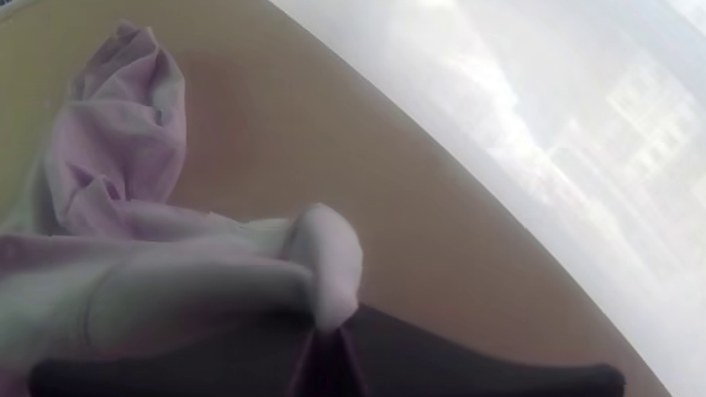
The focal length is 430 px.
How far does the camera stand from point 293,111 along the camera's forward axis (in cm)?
42.5

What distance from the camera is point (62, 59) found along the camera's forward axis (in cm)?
42.0

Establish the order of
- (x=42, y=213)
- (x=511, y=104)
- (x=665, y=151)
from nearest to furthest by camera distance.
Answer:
(x=42, y=213) → (x=665, y=151) → (x=511, y=104)

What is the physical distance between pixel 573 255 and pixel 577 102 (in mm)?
257

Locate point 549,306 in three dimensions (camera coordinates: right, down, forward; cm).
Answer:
(18.3, 10.0, 35.5)

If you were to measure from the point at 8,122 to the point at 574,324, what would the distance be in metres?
0.64

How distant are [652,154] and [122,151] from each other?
1.964 ft

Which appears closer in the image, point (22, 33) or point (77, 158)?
point (77, 158)

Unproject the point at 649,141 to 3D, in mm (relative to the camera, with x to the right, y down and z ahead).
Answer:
(385, -72, 447)

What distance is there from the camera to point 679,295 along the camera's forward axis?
1.575 feet

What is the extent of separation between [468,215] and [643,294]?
398 millimetres

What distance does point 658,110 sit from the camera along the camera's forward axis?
0.42 m

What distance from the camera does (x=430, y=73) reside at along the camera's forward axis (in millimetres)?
689

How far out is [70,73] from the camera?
410 mm

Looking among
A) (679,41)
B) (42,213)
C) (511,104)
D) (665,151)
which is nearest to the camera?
(42,213)

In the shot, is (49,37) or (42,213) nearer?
(42,213)

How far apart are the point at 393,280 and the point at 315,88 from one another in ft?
0.74

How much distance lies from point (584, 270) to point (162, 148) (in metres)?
0.64

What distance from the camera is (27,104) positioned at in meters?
0.38

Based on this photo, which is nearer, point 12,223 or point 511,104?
point 12,223

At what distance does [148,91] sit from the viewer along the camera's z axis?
0.37m

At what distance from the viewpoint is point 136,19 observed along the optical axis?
47.5cm

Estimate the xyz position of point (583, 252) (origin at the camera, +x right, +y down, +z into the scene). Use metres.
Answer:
(0.372, 0.087, 0.610)
